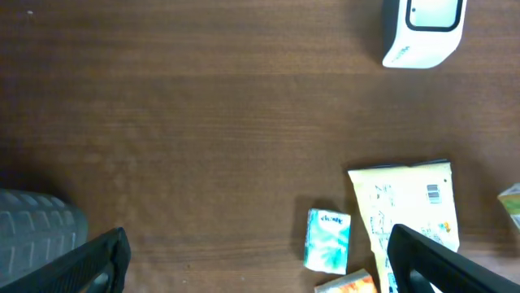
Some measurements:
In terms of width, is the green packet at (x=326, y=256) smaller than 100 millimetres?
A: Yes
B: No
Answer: A
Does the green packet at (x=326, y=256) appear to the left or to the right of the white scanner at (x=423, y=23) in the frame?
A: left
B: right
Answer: A
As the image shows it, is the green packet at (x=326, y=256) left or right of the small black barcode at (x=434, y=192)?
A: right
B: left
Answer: B
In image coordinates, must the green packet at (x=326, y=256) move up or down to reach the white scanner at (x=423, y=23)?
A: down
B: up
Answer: B
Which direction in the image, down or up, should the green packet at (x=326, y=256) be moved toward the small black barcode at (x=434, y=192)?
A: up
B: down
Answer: A
